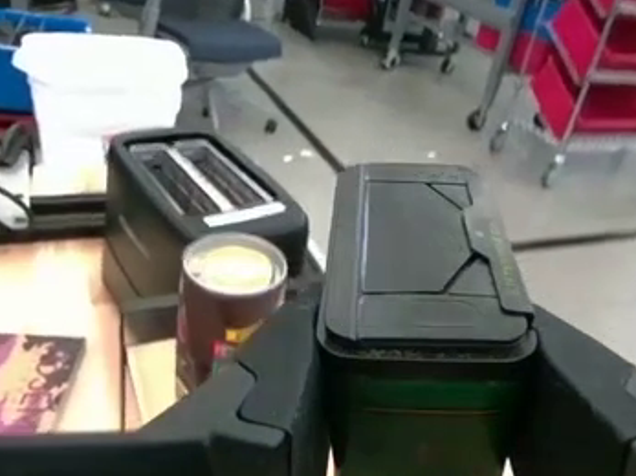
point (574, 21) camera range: 2.76m
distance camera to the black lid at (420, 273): 0.09m
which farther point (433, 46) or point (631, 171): point (433, 46)
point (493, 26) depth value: 3.27m
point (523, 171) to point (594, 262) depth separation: 0.70m
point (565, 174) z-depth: 3.11m
